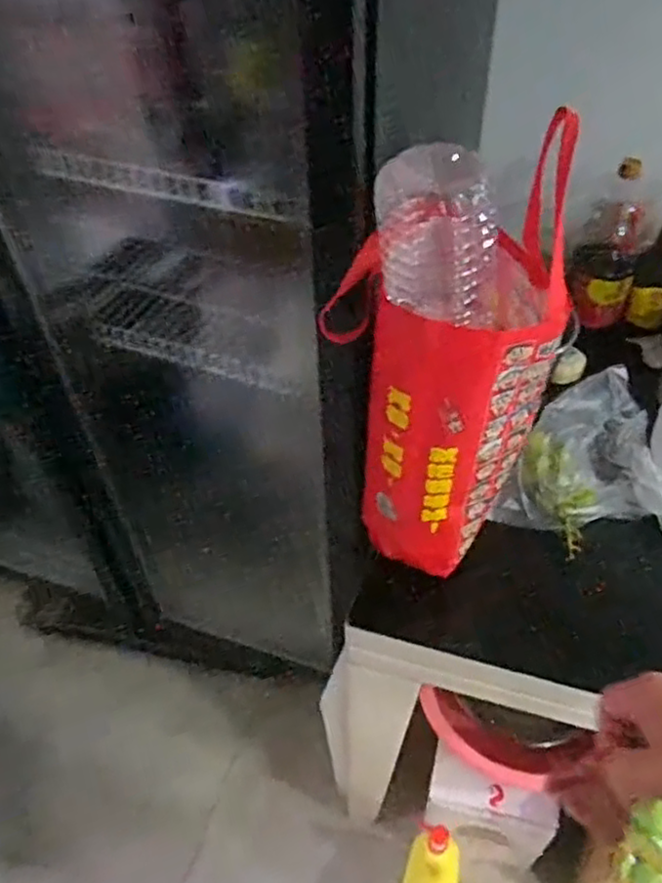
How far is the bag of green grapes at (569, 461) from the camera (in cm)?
92.1
